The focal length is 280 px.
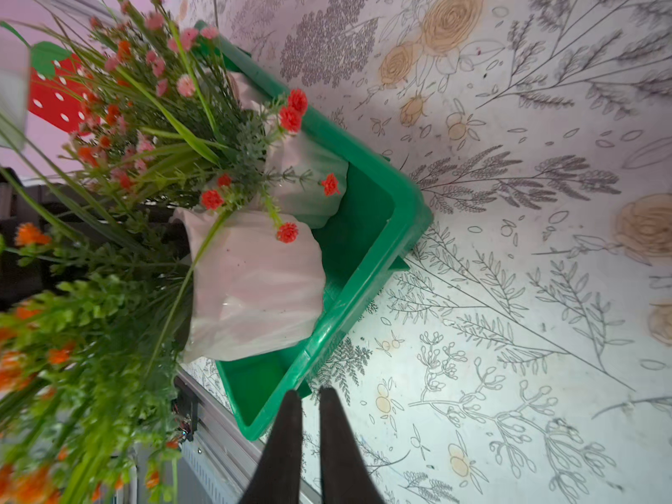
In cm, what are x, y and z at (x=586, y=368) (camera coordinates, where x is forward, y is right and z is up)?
(15.6, 12.4, -5.4)

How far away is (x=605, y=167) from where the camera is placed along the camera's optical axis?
15.1 cm

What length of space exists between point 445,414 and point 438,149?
0.167 meters

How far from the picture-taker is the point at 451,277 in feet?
0.646

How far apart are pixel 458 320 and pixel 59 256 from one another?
0.211m

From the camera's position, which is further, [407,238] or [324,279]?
[324,279]

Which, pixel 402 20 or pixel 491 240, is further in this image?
pixel 402 20

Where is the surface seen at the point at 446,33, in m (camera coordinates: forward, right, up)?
(0.199, 0.074, 0.139)

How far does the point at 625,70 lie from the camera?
147 millimetres

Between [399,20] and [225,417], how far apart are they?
18.61 inches

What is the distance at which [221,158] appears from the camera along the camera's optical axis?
5.96 inches

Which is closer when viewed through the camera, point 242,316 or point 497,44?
point 242,316

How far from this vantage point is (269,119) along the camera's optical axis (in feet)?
0.424

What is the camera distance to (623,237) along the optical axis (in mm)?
148

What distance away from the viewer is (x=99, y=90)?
158 mm

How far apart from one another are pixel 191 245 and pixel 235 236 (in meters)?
0.022

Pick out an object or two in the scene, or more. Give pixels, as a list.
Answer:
- storage box (372, 235)

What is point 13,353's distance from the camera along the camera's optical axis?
77mm
